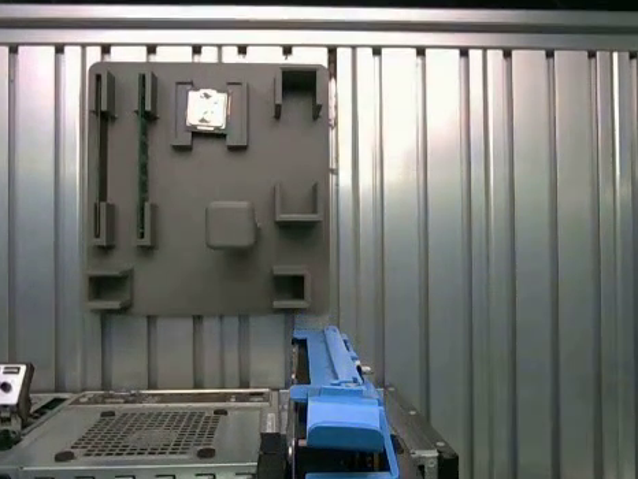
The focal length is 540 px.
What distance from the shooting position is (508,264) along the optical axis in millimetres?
486

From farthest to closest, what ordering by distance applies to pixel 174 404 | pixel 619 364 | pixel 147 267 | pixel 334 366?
pixel 619 364
pixel 147 267
pixel 174 404
pixel 334 366

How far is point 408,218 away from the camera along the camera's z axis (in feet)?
1.578

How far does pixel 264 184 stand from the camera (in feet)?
1.522

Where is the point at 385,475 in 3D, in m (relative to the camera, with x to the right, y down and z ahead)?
(0.015, 0.053, 0.121)

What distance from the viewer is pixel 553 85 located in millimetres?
496

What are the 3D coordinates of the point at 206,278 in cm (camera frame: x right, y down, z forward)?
(-9.7, 3.3, 46.0)

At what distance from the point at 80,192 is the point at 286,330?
21.5 cm

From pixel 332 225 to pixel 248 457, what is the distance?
0.741ft

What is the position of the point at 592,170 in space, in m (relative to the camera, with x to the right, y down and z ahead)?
(0.246, -0.062, 0.495)

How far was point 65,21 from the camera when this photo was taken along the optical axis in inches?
18.23

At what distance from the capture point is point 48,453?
1.013 ft

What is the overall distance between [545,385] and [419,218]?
0.187m

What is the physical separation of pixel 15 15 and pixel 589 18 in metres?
0.509

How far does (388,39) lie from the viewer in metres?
0.486

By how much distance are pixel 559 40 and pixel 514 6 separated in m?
0.994

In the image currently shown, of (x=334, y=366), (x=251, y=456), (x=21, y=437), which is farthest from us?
(x=21, y=437)

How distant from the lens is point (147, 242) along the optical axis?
17.03 inches

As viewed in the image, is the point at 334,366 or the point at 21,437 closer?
the point at 334,366

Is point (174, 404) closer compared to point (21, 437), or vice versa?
point (21, 437)

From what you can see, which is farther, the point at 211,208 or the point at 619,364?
the point at 619,364

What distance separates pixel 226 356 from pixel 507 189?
288 mm

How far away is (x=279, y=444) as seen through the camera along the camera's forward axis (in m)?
0.145
